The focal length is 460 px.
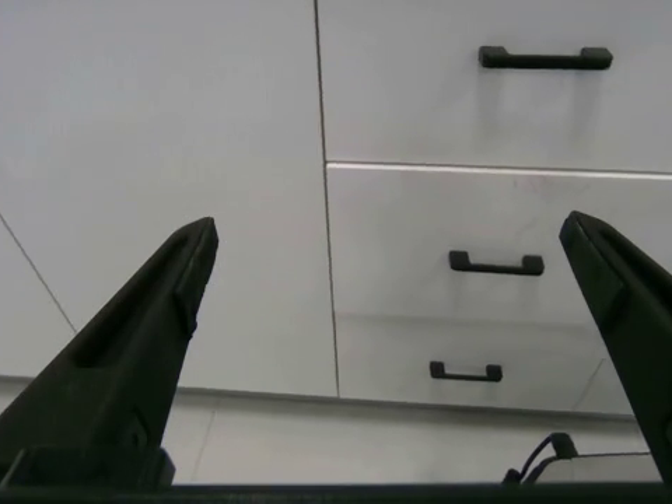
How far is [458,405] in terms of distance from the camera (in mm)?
730

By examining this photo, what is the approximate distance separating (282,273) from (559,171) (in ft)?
1.028

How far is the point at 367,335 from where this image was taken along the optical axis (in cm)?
59.1

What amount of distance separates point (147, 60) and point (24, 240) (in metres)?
0.284

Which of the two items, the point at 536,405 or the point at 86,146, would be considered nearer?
the point at 86,146

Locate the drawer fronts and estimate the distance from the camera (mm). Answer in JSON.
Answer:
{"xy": [515, 84], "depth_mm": 383}

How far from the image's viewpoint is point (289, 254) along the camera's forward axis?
51.6cm

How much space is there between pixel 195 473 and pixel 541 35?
730 millimetres

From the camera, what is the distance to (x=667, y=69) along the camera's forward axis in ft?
1.196

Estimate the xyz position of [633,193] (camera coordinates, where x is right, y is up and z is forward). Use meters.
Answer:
(0.291, 0.057, 0.434)

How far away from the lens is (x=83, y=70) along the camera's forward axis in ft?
1.351

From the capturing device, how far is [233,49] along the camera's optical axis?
0.387 metres

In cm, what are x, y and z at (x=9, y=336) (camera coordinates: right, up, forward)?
(-45.5, -11.8, 65.6)

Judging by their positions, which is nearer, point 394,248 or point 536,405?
point 394,248

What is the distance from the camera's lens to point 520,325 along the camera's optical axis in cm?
56.1

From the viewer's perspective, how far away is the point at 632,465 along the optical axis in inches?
19.05

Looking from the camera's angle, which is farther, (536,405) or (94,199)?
(536,405)

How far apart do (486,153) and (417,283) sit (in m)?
0.171
